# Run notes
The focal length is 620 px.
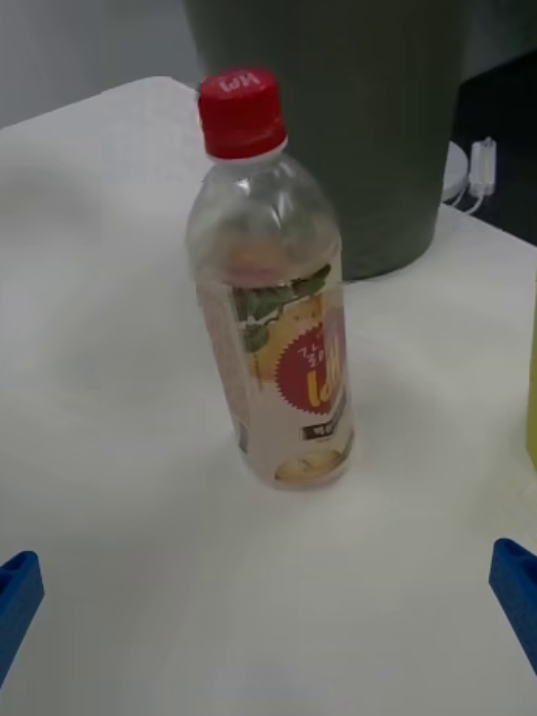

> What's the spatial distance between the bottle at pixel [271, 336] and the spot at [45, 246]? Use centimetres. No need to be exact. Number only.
40
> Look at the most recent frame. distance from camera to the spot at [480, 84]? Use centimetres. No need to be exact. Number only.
258
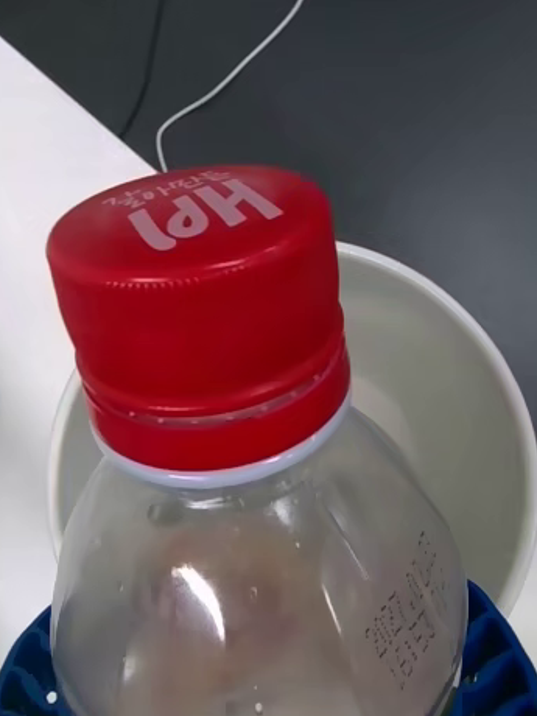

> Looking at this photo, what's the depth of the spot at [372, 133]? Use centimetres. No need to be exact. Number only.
131
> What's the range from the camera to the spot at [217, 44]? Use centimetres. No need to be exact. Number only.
141
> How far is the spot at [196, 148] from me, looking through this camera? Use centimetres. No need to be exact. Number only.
138
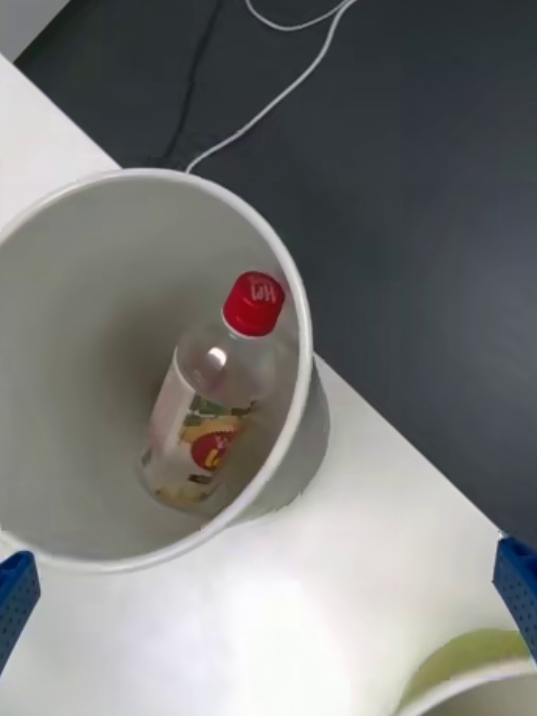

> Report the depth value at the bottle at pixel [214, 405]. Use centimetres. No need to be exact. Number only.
37
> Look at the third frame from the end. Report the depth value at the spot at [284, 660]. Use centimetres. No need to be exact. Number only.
27
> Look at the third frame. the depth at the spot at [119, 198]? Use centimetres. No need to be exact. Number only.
35
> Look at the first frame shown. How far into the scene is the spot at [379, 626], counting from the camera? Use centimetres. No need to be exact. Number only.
28
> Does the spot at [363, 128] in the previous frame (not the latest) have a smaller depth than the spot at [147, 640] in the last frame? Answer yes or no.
No
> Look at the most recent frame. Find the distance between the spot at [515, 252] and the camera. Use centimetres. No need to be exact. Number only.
125
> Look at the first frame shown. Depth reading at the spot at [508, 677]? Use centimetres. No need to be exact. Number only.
26
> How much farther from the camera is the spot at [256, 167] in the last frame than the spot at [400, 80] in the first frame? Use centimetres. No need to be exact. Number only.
109
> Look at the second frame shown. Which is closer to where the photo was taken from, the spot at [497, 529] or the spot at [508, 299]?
spot at [497, 529]
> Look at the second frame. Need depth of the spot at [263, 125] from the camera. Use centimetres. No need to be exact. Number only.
135
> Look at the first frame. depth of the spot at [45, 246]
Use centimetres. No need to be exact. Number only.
59
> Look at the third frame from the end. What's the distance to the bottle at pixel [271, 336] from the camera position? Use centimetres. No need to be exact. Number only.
27
